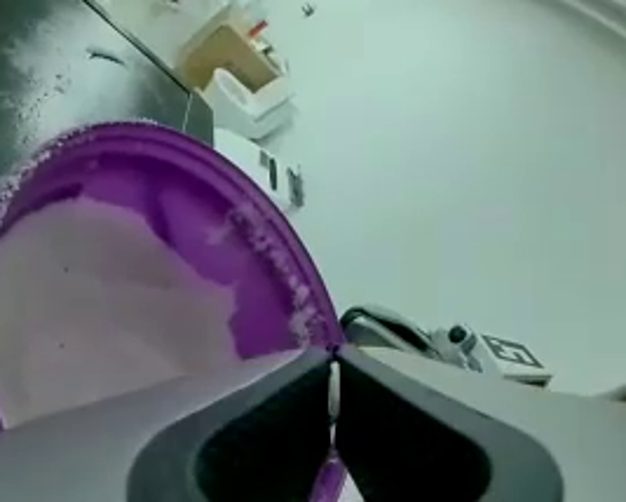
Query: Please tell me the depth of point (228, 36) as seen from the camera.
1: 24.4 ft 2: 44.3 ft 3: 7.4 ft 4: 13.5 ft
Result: 3: 7.4 ft
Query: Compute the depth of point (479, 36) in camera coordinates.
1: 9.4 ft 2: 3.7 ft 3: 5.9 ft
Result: 3: 5.9 ft
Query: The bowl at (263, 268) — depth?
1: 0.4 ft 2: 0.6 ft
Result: 2: 0.6 ft
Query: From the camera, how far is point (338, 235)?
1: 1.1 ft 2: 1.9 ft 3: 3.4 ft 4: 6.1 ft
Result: 4: 6.1 ft
